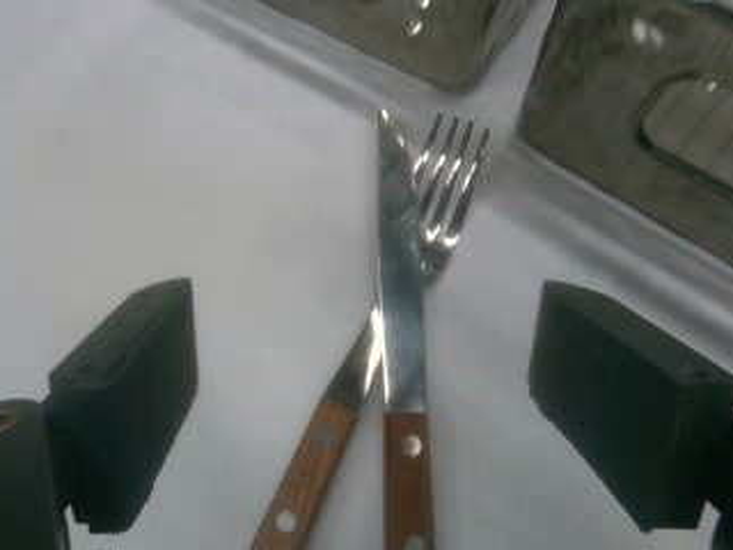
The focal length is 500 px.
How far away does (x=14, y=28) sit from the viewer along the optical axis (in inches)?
8.95

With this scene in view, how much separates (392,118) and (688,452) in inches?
6.03

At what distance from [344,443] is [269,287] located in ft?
0.202

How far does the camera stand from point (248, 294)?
0.589ft

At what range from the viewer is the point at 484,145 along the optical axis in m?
0.187

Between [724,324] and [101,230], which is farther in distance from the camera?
[101,230]

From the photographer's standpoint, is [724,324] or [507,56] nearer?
[724,324]

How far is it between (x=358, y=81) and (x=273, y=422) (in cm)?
13.5

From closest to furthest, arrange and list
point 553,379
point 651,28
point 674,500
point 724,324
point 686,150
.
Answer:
point 674,500 → point 553,379 → point 651,28 → point 686,150 → point 724,324

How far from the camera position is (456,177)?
0.604 ft

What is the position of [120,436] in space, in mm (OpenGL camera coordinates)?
(-33, -22, -64)

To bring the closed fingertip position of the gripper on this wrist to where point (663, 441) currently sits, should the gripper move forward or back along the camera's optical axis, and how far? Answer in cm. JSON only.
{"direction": "back", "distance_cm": 4.0}

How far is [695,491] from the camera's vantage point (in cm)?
7.3

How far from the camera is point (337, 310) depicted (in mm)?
175

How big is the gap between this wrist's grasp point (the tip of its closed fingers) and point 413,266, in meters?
0.063

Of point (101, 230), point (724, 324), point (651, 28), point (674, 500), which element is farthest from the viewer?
point (101, 230)

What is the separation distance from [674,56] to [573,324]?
0.072 meters

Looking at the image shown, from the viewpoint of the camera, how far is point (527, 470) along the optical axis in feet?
0.513

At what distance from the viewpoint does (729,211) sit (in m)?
0.148

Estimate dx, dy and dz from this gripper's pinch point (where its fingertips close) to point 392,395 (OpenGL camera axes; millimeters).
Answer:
(10, -31, -42)

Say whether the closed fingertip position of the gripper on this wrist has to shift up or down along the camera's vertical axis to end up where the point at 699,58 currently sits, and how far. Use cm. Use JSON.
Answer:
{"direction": "up", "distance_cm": 5.3}

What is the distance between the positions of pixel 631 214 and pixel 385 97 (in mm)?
97

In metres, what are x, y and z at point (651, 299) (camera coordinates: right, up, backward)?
(0.090, -0.008, -0.168)

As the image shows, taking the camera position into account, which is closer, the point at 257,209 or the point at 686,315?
the point at 686,315

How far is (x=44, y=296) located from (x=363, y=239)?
128 millimetres

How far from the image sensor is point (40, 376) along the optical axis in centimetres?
17.7

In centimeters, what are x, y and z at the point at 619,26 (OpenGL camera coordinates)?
(5.8, 5.7, -12.0)
